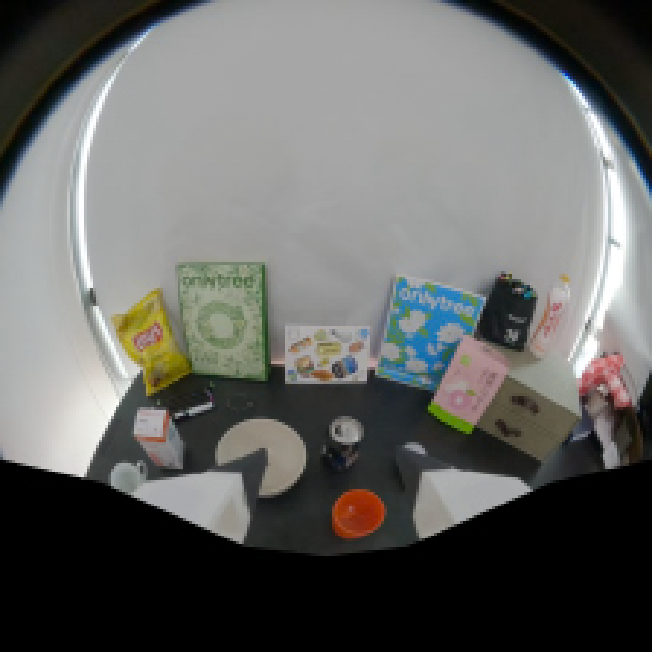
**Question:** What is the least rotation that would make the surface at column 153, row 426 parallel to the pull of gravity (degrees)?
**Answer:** Approximately 87°.

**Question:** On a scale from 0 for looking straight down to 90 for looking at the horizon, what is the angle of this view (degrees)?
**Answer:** Approximately 60°.

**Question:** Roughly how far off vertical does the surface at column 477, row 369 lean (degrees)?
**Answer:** Approximately 16°.

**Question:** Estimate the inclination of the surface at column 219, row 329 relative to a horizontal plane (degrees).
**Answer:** Approximately 84°.

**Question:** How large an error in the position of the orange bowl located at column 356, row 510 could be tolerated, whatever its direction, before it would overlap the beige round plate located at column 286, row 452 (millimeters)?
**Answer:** Approximately 84 mm.

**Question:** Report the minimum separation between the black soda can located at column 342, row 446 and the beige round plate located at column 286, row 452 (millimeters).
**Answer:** Approximately 34 mm.

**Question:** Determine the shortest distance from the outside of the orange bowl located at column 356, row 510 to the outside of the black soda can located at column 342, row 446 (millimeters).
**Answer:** Approximately 70 mm.

